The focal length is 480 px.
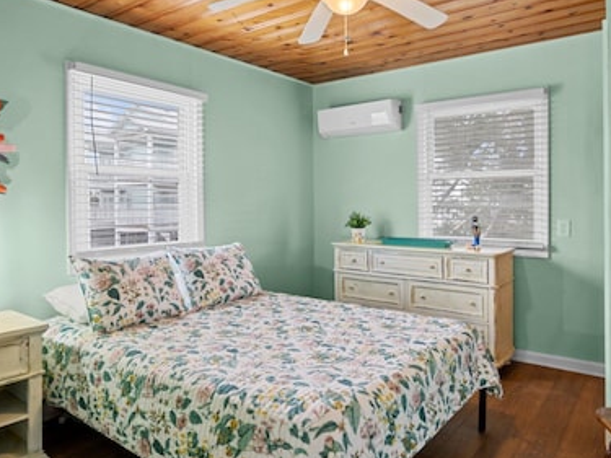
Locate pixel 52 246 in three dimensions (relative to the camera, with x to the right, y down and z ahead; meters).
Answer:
(-1.52, 0.10, 2.87)

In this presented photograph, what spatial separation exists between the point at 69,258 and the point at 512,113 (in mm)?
3347

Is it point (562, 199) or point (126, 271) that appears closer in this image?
point (126, 271)

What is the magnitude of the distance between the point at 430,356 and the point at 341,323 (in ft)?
1.98

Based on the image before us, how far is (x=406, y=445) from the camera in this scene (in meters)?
1.93

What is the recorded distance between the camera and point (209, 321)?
2.72 metres

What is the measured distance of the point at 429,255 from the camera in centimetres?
366

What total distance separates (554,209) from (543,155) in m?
0.42

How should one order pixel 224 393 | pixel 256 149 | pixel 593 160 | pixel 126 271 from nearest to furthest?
pixel 224 393 < pixel 126 271 < pixel 593 160 < pixel 256 149

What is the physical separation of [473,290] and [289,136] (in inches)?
86.9

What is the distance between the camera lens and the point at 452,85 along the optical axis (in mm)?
3982

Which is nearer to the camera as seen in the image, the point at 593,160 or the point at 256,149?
the point at 593,160

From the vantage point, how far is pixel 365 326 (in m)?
2.60

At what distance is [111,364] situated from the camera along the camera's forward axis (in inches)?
87.6

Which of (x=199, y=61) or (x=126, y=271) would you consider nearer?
(x=126, y=271)

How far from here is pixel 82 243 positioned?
9.88 feet

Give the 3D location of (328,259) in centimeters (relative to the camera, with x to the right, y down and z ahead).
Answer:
(23, 30, 479)

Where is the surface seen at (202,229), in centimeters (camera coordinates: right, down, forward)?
(-81, -1, 375)

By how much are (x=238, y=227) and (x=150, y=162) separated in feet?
3.19

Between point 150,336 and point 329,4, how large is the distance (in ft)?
5.95

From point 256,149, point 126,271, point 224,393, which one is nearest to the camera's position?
point 224,393

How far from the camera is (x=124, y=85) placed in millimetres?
3192

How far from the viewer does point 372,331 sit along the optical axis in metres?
2.51
